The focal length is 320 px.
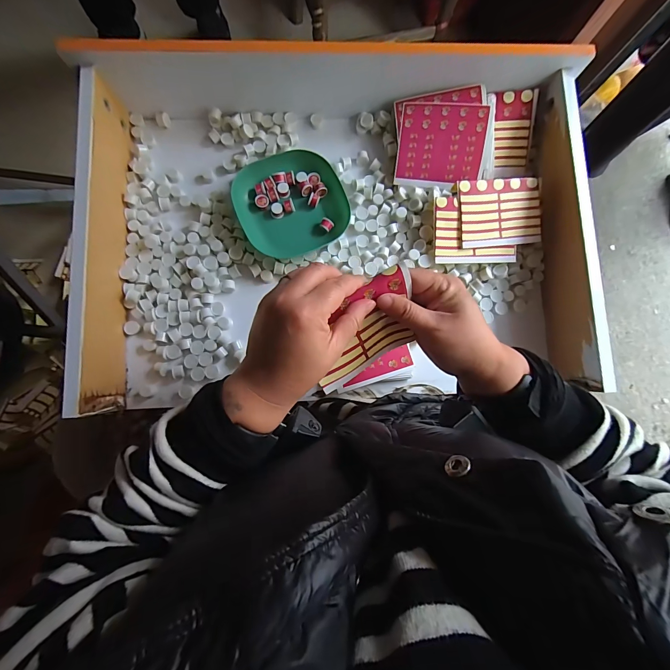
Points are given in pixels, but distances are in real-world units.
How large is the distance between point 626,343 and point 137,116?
138.0 cm

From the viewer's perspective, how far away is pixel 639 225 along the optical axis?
1.065m

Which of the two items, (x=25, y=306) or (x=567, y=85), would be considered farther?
(x=25, y=306)

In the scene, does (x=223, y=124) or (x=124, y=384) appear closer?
(x=124, y=384)

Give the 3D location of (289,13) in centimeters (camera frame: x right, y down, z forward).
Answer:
(-13.7, -96.8, 97.6)

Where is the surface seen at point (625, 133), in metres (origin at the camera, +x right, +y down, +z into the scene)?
(0.694, -0.481, 0.776)

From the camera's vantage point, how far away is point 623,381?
39.37 inches

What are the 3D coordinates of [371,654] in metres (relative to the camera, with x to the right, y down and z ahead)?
(0.015, 0.130, 0.132)

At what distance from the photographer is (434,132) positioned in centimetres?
42.2

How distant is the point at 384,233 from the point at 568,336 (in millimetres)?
266

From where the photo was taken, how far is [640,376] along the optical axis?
1.025 m

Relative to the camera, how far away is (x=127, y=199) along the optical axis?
0.421 meters

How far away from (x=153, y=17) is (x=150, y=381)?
49.06 inches

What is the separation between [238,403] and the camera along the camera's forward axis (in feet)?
0.805

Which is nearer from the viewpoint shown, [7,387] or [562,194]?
[562,194]

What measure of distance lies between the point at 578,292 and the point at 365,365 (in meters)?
0.281

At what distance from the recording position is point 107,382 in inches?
14.83

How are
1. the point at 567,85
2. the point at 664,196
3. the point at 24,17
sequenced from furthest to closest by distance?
the point at 24,17 → the point at 664,196 → the point at 567,85

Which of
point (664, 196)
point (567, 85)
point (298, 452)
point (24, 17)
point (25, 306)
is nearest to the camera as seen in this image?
point (298, 452)

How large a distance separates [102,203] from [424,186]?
0.399 meters

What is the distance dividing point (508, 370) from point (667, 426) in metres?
1.194

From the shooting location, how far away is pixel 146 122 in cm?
44.8

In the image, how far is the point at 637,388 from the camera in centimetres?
101.9
